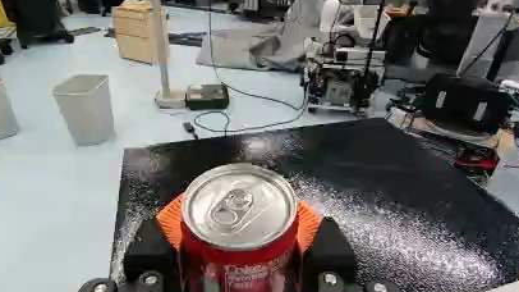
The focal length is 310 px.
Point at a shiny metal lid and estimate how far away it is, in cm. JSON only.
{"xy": [233, 204], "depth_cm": 14.8}
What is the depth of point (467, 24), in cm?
213.5
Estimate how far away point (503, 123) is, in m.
1.491
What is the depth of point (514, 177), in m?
1.788
